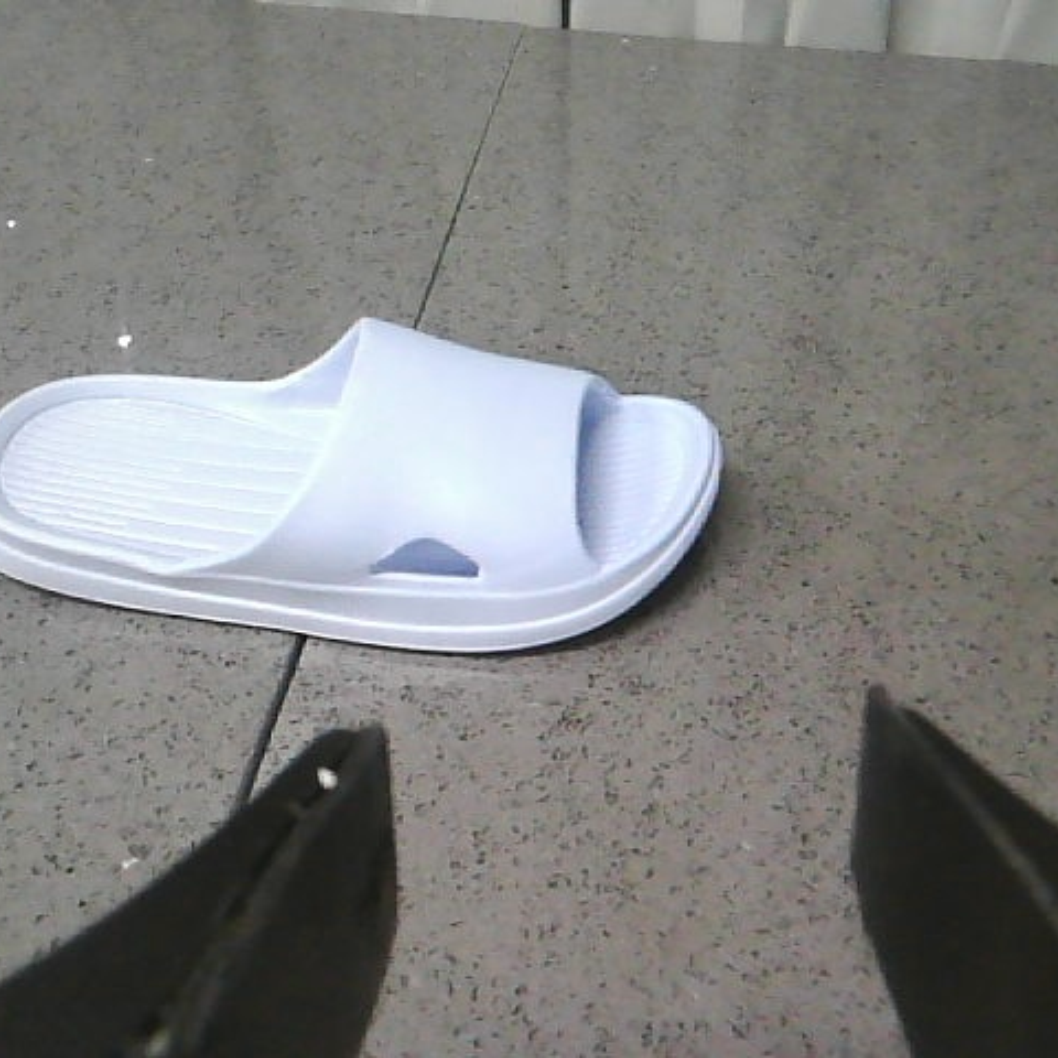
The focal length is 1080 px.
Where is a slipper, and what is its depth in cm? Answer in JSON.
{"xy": [422, 494], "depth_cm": 31.5}
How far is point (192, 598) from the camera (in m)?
0.326
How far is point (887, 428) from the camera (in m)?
0.411
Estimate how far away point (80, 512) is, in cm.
33.5
